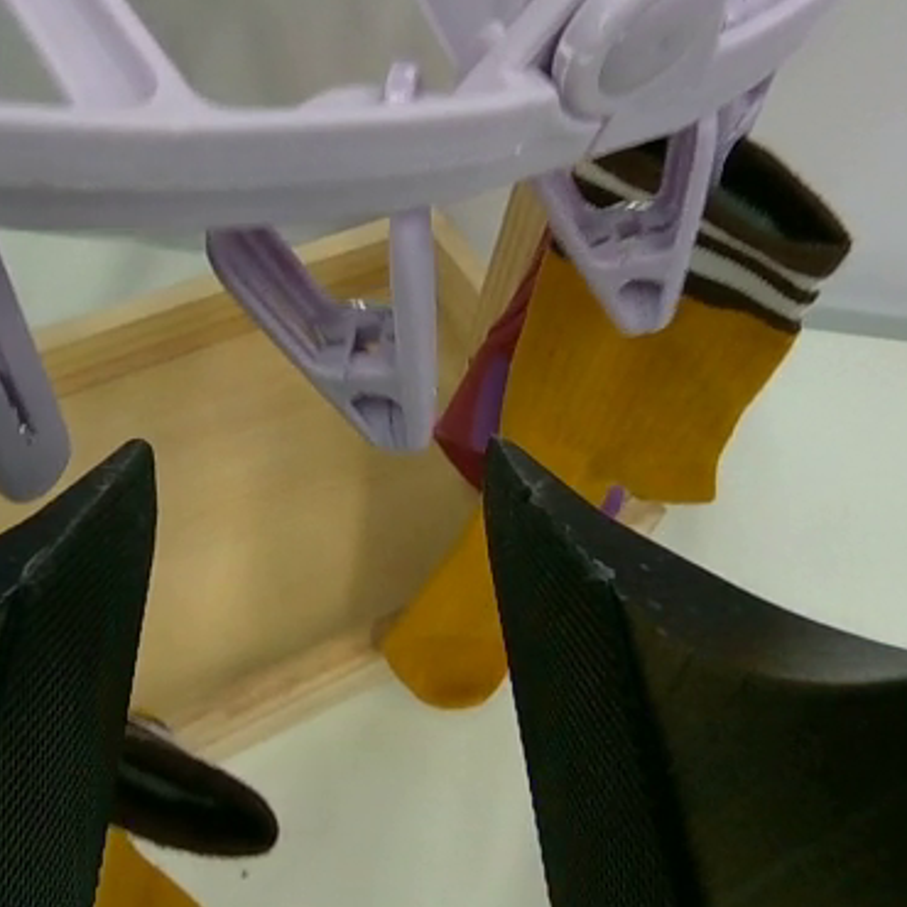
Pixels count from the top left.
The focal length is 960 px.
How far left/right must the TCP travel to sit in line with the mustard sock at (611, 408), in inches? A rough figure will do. Approximately 4 inches to the right.
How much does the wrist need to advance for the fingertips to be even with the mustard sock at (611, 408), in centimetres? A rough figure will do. The mustard sock at (611, 408): 11 centimetres.
